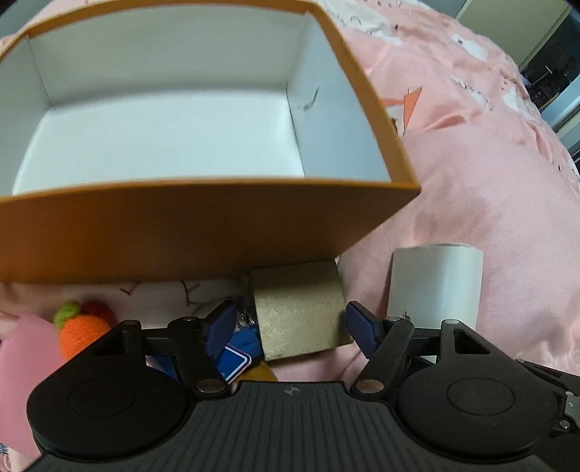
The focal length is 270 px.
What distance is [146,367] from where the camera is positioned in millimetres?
60

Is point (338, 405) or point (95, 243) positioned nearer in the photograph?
point (338, 405)

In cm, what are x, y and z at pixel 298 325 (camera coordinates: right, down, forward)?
(0.4, 5.1, 16.0)

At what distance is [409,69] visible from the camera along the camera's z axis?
267 millimetres

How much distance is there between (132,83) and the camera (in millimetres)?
215

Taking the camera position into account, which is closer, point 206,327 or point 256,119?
point 206,327

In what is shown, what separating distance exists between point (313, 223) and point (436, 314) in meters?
0.094

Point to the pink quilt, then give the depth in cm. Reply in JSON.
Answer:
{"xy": [489, 203], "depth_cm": 15.4}

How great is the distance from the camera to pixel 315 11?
18.2cm

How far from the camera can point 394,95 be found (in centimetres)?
25.8

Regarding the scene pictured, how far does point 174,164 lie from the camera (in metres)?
0.207

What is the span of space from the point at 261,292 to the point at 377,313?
88mm

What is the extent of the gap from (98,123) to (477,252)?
1.109 feet

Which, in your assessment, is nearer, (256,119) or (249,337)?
(249,337)

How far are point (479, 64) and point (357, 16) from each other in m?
0.435

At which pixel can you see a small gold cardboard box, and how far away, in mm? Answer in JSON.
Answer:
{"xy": [299, 312], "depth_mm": 164}

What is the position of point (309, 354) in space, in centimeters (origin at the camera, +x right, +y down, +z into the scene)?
(1.3, 8.2, 18.5)

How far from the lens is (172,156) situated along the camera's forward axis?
0.688 feet

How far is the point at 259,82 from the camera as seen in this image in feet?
0.845
